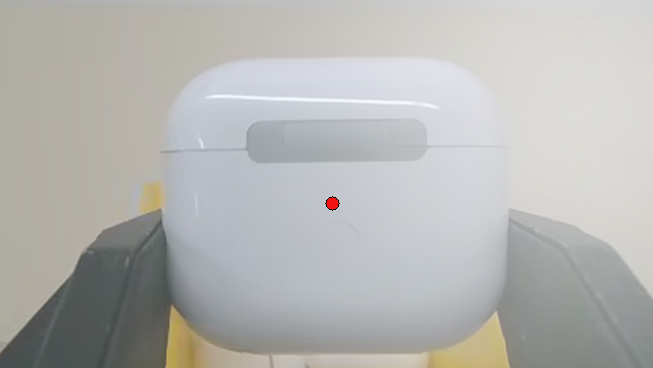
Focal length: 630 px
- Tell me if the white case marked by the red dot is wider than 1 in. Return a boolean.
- True
